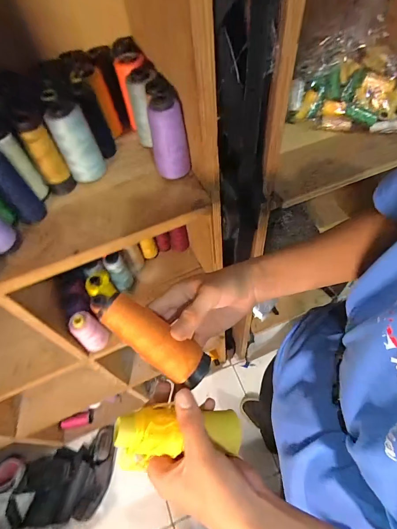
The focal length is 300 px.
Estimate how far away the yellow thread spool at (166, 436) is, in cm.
27.1
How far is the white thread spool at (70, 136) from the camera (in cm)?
45.0
